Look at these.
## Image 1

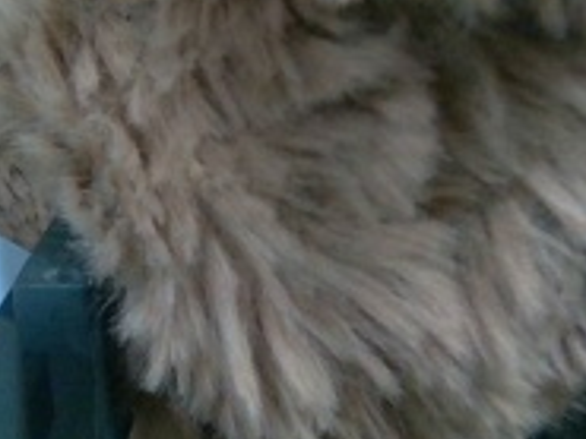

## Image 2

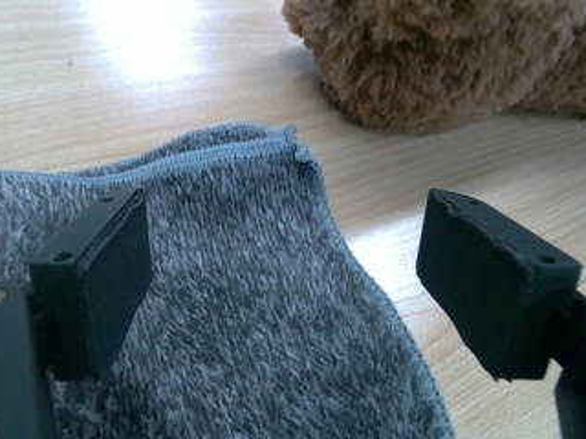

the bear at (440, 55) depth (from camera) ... 197 millimetres
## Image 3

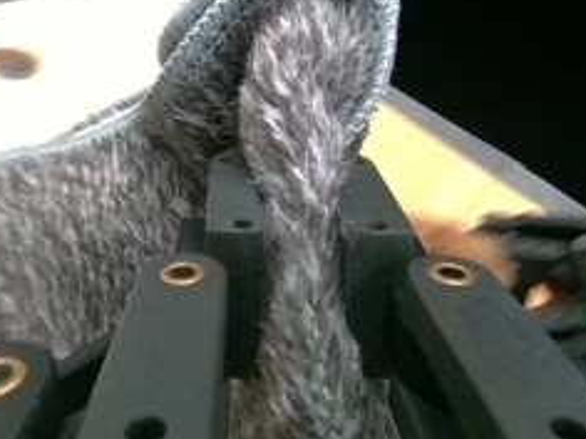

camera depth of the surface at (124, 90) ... 427 millimetres
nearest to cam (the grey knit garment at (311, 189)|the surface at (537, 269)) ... the grey knit garment at (311, 189)
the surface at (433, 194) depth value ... 440 millimetres
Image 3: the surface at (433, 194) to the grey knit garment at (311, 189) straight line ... 363 millimetres
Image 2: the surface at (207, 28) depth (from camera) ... 271 millimetres
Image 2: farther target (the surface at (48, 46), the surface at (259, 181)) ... the surface at (48, 46)
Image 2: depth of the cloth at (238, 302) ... 145 millimetres
